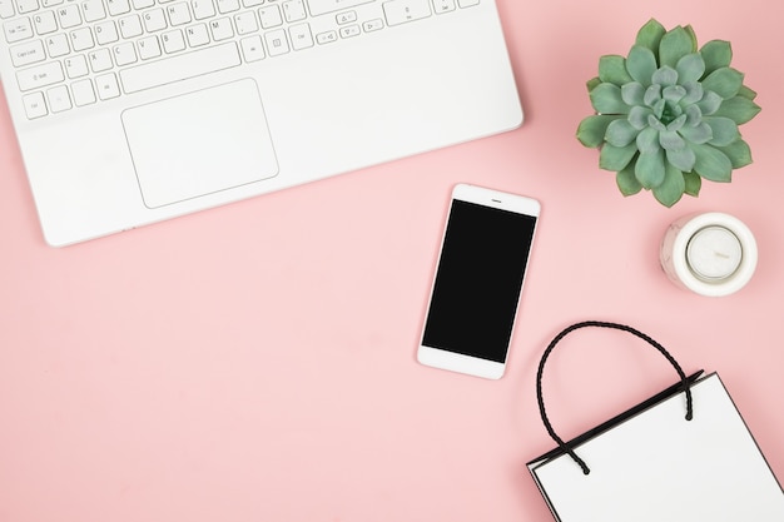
Width of the white smartphone please. (Unit: cm) Number only.

6.7

How long is the white smartphone at its longest point, in cm? Number only.

14.4

I'm curious how wide the candle holder is. (Unit: cm) Number only.

7.2

